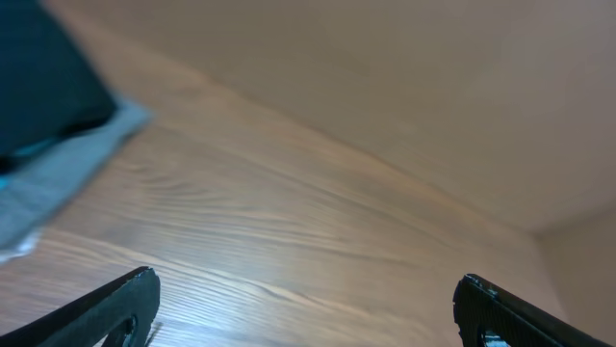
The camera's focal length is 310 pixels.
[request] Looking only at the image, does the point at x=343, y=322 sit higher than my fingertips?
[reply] No.
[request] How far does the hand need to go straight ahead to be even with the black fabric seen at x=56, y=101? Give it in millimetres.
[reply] 236 mm.
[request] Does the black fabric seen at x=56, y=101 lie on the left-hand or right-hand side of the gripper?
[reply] Left.
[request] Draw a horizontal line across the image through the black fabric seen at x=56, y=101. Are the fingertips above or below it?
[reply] Below.
